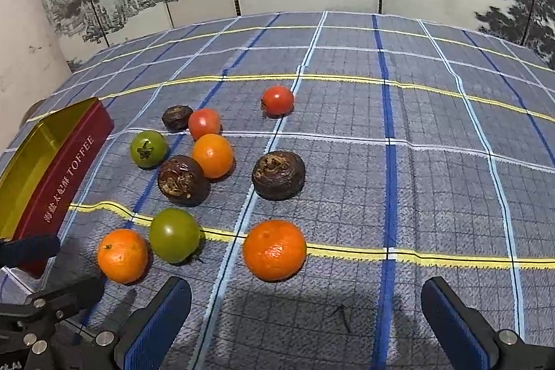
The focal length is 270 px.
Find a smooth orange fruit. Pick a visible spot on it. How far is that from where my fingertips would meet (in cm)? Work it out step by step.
Where the fingertips would meet: pixel (307, 274), depth: about 12.9 cm
Smooth orange fruit: pixel (274, 247), depth: about 14.9 cm
Ahead = object depth - fingertip depth = 14.9 - 12.9 = 2.0 cm
Right of the fingertips: about -1.8 cm
Down from the fingertips: about -1.0 cm
Total distance = sqrt(ahead^2 + right^2 + down^2) = sqrt(2.0^2 + (-1.8)^2 + (-1.0)^2) = 2.9 cm
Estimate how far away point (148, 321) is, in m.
0.070
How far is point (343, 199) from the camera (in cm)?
20.0
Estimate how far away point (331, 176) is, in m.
0.213
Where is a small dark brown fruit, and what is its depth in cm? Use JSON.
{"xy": [175, 117], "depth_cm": 25.2}
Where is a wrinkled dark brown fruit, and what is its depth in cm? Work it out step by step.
Position in the image: (279, 173)
Opposite edges: (252, 175), (305, 175)
Apparent span = 305 - 252 = 53 px
Actual span: about 3.9 cm
Distance from the camera = focal length * actual span / apparent span = 270 * 3.9 / 53 = 19.9 cm
